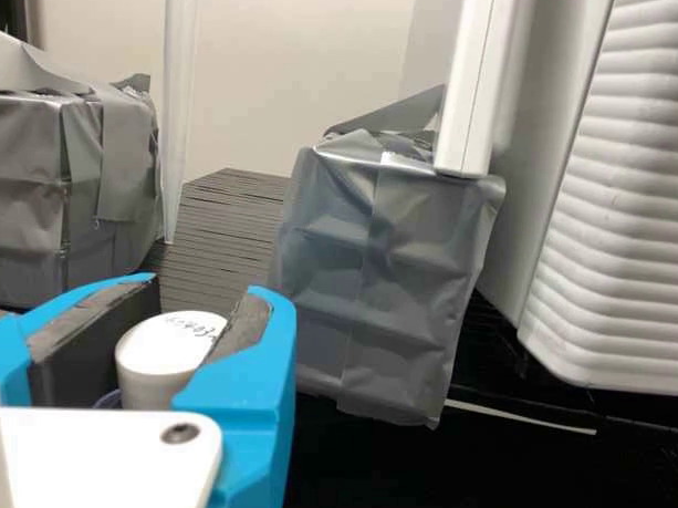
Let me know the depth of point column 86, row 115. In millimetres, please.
It's roughly 253 mm from the lens.
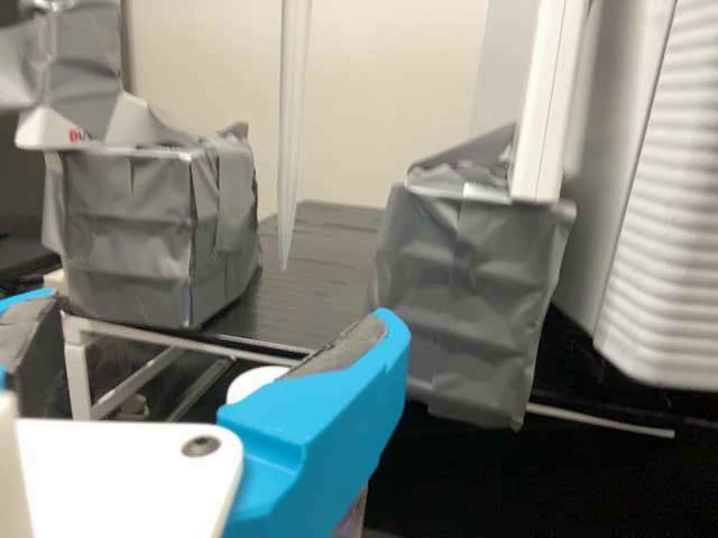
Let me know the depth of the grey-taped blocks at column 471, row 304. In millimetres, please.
It's roughly 239 mm from the lens.
